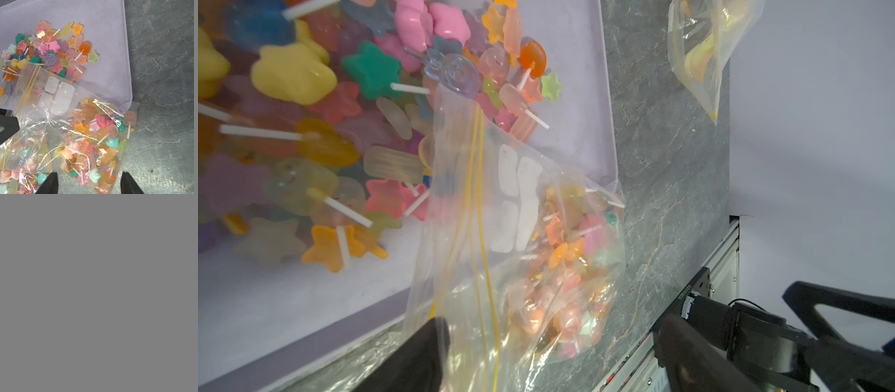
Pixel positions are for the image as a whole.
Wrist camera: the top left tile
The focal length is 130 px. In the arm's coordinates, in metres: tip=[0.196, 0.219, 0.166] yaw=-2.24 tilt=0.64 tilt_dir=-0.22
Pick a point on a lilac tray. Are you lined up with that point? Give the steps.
Lilac tray: at (113, 20)
Going straight down, the gripper lands at: (113, 146)
Offset right in the image ≈ 0.002 m
Offset up in the image ≈ 0.222 m
Image right, in the arm's axes = (cos(yaw), sin(yaw)) = (cos(-2.24), sin(-2.24)) = (-0.620, -0.784)
Image up, in the arm's axes = (-sin(yaw), cos(yaw)) = (0.784, -0.620)
Move = offset right × image right + offset up × image up = 0.002 × (-0.620, -0.784) + 0.222 × (0.784, -0.620) = (0.173, -0.139) m
Goal = tip + move = (0.196, 0.219) + (0.173, -0.139) = (0.369, 0.080) m
Distance to move = √(0.173² + (-0.139)²) = 0.222 m
Lined up (within 0.02 m)? 0.222 ≥ 0.02, so no
